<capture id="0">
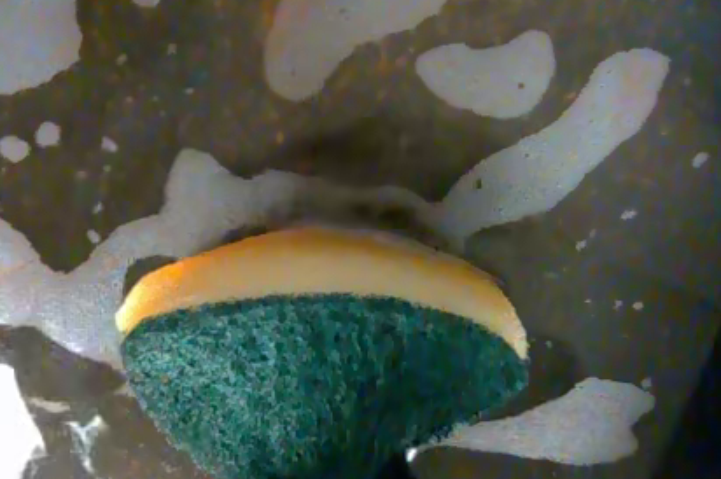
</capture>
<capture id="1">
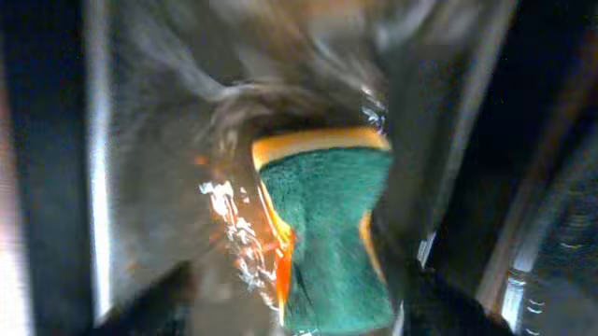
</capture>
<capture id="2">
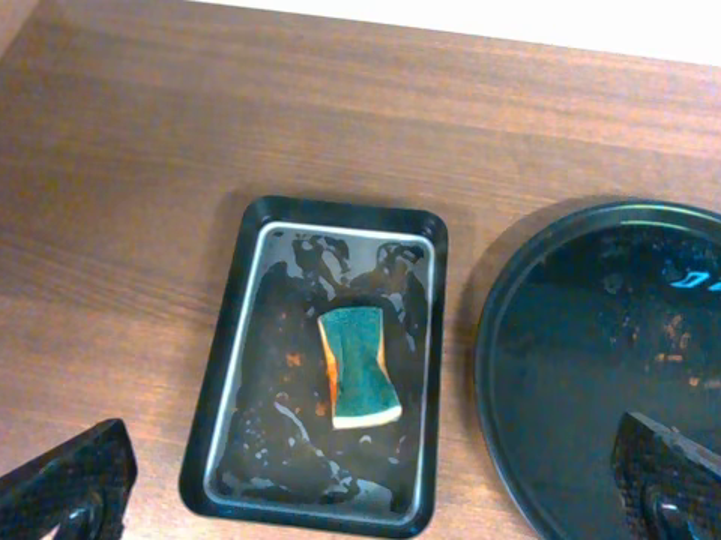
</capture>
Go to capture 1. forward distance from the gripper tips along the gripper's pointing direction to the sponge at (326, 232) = 2.7 cm
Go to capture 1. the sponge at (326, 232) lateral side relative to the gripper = right
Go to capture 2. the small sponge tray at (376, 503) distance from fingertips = 32.0 cm
